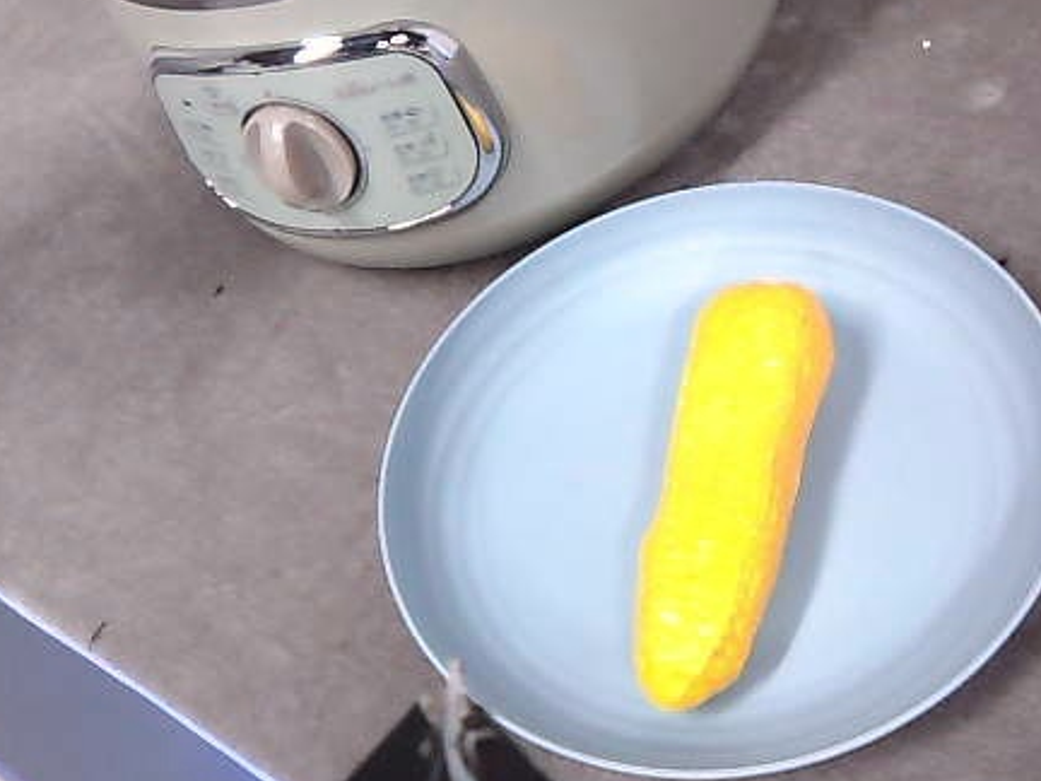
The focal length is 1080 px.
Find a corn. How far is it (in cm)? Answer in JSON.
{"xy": [762, 350], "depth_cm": 30.6}
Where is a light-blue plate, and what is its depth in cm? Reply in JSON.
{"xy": [521, 466], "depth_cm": 36.1}
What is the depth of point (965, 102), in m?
0.38
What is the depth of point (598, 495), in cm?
34.6
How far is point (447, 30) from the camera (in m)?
0.31
